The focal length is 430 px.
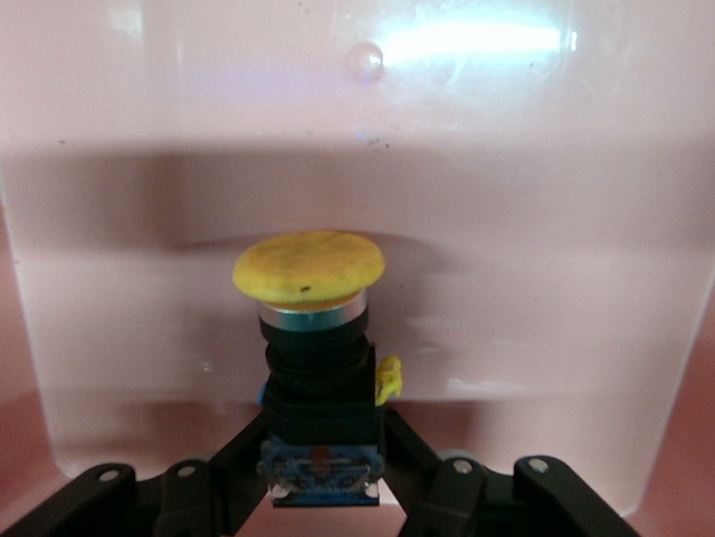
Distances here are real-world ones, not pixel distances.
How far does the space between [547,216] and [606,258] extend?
2.3 centimetres

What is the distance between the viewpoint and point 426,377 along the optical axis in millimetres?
144

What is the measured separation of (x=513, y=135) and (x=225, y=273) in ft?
0.311

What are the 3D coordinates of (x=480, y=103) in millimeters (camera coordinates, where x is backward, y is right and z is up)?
(-118, 33, 46)

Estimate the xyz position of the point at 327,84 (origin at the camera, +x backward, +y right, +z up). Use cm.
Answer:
(-11.8, -0.9, 5.1)

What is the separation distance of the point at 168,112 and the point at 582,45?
0.114m

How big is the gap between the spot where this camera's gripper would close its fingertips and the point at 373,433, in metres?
0.049

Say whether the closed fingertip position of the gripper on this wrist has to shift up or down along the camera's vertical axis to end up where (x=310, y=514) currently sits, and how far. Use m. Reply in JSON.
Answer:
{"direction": "down", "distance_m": 0.027}

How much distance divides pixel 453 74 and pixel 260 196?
6.4 cm

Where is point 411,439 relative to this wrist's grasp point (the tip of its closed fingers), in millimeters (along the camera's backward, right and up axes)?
(34, 26, 9)

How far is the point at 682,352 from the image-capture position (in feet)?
0.447

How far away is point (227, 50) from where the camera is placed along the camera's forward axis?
4.57 inches

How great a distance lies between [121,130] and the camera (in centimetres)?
12.4

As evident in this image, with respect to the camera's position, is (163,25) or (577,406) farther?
(577,406)

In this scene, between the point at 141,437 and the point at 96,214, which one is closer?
the point at 96,214

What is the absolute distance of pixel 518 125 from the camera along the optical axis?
119 millimetres

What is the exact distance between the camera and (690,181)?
4.80 inches

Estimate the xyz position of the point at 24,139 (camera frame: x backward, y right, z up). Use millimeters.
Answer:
(-126, -99, 38)

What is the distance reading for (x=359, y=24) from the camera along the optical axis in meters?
0.113

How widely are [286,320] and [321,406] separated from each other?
2.7cm

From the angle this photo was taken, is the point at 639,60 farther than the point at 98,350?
No

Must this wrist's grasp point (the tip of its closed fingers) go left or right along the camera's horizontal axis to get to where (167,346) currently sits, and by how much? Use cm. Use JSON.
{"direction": "left", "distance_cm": 5.4}

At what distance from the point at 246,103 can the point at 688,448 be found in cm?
17.0

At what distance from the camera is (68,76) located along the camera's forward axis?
0.393 feet

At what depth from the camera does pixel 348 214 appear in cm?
12.9
